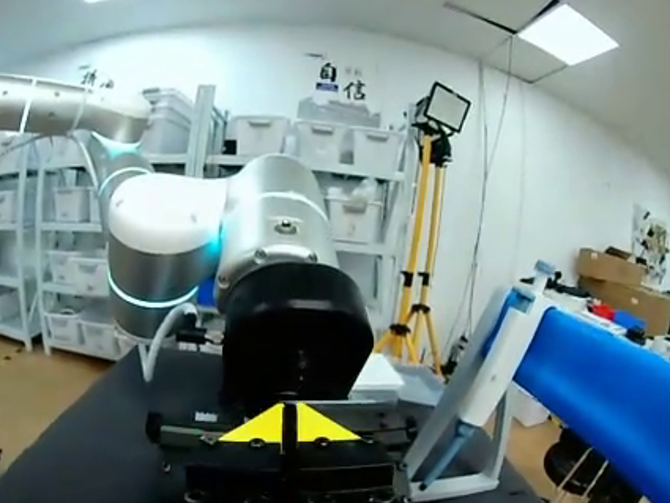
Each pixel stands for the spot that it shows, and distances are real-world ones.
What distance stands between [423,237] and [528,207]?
1108 mm

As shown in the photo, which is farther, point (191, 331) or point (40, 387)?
point (40, 387)

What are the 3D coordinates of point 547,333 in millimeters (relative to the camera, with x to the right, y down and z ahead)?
(174, 59, 223)

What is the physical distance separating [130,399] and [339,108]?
7.467 feet

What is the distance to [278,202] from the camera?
10.21 inches

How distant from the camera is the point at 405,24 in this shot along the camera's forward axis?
6.748ft

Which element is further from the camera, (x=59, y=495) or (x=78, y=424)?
(x=78, y=424)

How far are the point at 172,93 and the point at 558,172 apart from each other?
317.0 cm

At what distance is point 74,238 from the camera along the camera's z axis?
2014 millimetres

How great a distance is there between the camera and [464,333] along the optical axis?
2.539 meters

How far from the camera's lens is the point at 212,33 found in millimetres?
2095

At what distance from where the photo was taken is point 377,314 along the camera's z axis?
6.581ft

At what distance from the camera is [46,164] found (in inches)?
61.17

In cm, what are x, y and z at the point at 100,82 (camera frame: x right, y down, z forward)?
(-186.2, -148.9, 199.4)

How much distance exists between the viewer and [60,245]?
6.539 feet

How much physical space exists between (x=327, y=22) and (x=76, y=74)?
7.117ft

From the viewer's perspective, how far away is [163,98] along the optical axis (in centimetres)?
161.4

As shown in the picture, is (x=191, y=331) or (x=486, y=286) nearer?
(x=191, y=331)

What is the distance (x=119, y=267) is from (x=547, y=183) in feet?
10.527

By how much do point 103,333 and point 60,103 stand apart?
1784 millimetres

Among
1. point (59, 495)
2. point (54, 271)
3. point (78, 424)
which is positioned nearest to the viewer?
point (59, 495)

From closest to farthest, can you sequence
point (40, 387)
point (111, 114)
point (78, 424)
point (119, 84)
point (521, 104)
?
1. point (78, 424)
2. point (111, 114)
3. point (40, 387)
4. point (119, 84)
5. point (521, 104)

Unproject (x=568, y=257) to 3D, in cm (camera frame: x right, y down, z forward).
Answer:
(227.4, -0.9, 264.8)
